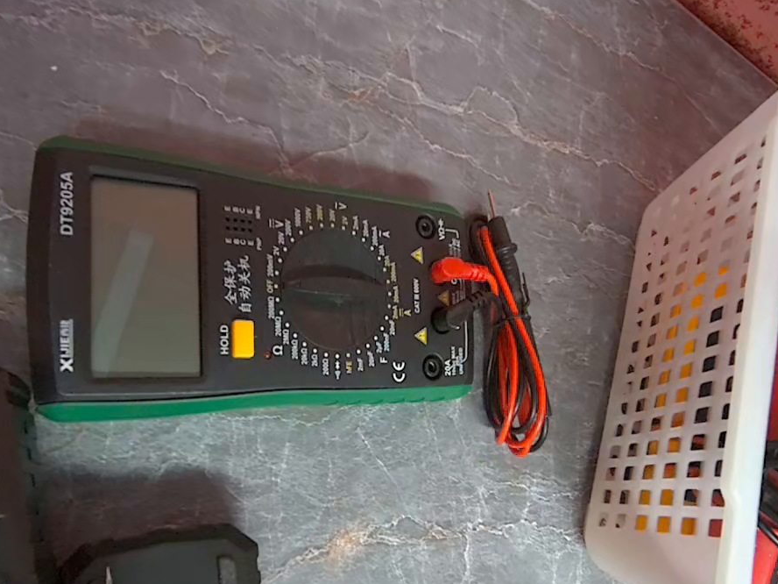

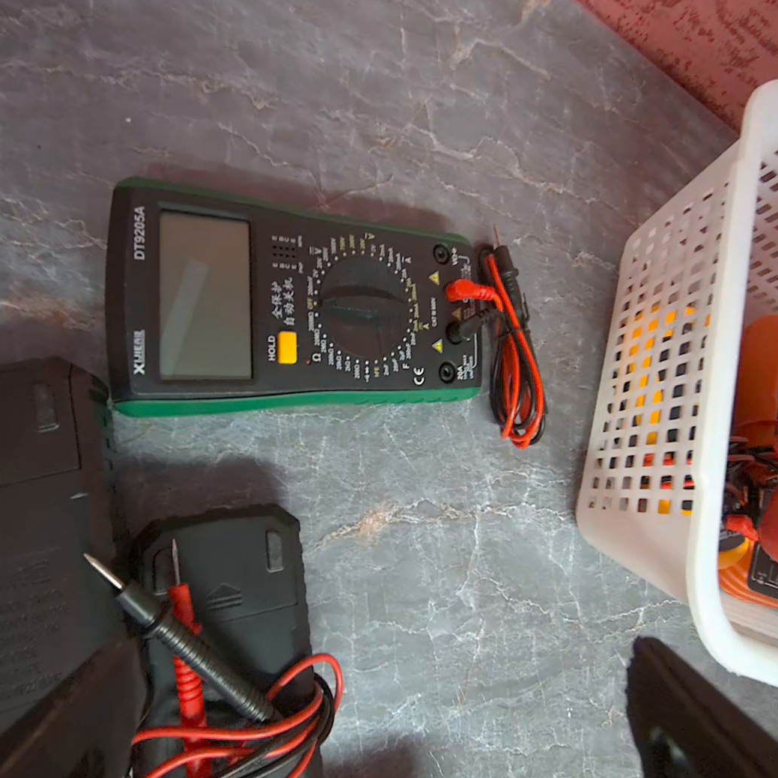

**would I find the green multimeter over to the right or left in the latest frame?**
Left.

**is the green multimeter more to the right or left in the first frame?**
Left.

